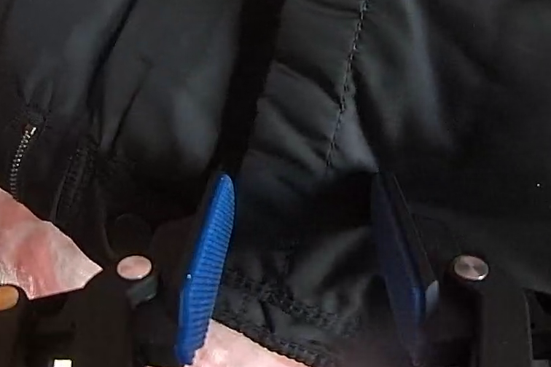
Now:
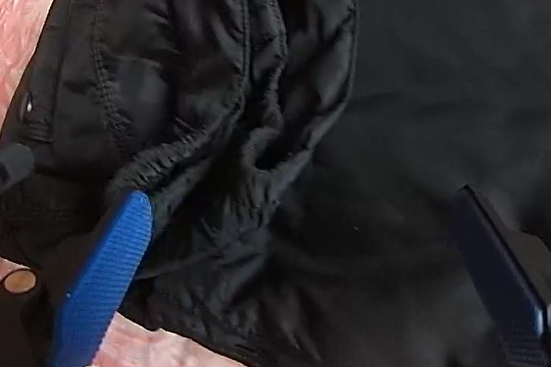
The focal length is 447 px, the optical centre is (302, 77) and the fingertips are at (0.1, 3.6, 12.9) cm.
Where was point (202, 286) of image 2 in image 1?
[285, 256]
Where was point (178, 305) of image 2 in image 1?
[236, 279]
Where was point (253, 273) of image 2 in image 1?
[356, 242]
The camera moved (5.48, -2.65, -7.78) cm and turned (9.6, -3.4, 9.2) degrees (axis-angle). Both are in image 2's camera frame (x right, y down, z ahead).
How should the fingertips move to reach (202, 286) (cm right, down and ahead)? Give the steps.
Match in image 1: (285, 256)
Lens distortion: too large to triangulate
Depth by eye ≈ 18.8 cm
Right of the camera ≈ -4.7 cm
Down from the camera ≈ 9.7 cm
From the fingertips = (right, down, depth) − fingertips = (-4.7, 9.7, 18.8) − (0.1, 3.6, 12.9) = (-4.8, 6.1, 5.9) cm
Between the fingers? no
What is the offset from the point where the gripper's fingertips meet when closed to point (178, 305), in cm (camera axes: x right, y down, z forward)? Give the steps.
Match in image 1: (236, 279)
Lens distortion: too large to triangulate
Depth by eye ≈ 18.8 cm
Right of the camera ≈ -6.0 cm
Down from the camera ≈ 10.9 cm
From the fingertips = (right, down, depth) − fingertips = (-6.0, 10.9, 18.8) − (0.1, 3.6, 12.9) = (-6.1, 7.3, 5.9) cm
Between the fingers? no
